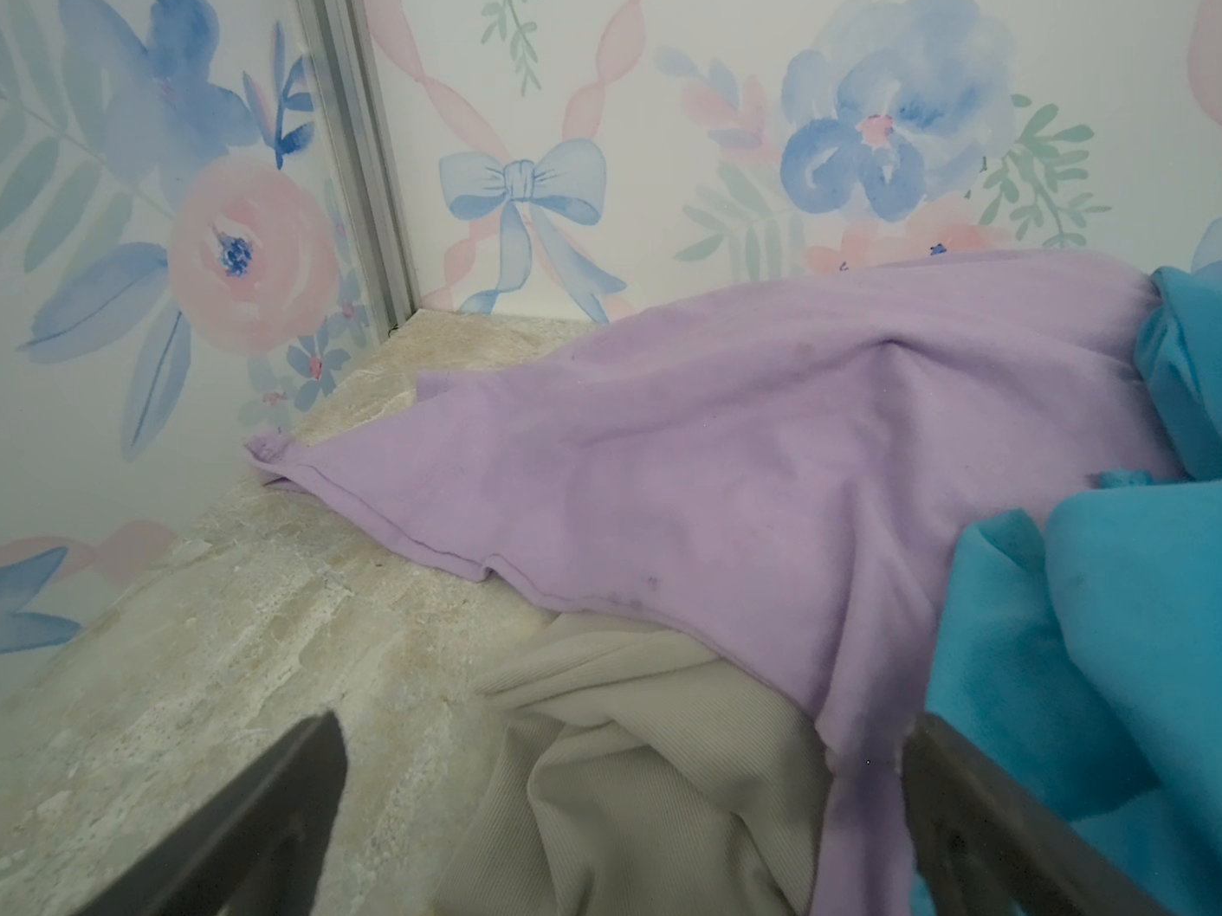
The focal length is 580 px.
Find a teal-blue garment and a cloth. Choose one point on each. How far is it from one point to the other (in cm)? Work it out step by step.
Teal-blue garment: pixel (1202, 653), depth: about 10.2 cm
Cloth: pixel (654, 801), depth: about 16.6 cm
Difference across the image: about 11.3 cm
Depth difference = 16.6 - 10.2 = 6.4 cm
Total distance = sqrt(difference across the image^2 + depth difference^2) = sqrt(11.3^2 + 6.4^2) = 13.0 cm
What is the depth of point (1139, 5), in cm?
35.4
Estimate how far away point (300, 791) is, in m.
0.080
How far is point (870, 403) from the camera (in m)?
0.229
